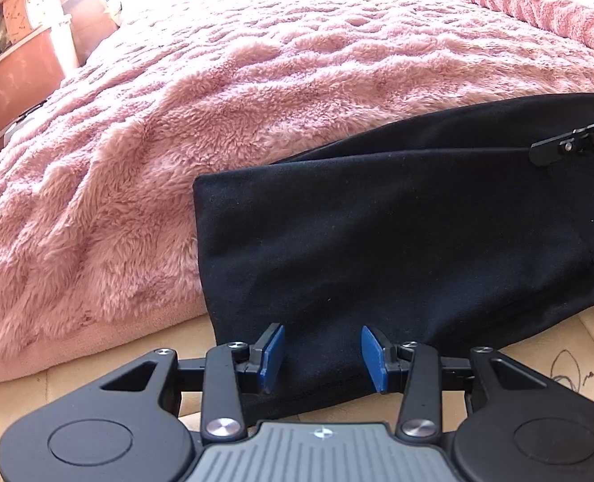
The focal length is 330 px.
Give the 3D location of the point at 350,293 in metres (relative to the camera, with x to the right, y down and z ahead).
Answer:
(0.030, 0.030, 0.186)

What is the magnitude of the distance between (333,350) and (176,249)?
0.426ft

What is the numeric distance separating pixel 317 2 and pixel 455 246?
74.7cm

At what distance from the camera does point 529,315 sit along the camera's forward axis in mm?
167

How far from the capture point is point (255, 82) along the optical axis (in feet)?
0.992

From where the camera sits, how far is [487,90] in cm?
28.7

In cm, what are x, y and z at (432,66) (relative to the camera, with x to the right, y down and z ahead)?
(14.5, -19.4, 30.6)

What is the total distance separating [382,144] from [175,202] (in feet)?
0.541

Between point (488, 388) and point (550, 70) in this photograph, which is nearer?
point (488, 388)

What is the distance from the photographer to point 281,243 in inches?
7.89

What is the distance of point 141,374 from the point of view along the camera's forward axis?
8.2cm

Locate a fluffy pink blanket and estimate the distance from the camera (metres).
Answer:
(276, 110), 0.277 metres

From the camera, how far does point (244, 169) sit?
0.745 feet

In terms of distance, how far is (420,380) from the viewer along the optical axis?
7.7cm

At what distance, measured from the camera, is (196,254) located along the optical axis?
220 mm

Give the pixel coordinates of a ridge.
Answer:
(545,3)

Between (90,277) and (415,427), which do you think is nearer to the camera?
(415,427)

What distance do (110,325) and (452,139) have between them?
0.303 m

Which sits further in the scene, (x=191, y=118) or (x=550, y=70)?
(x=550, y=70)
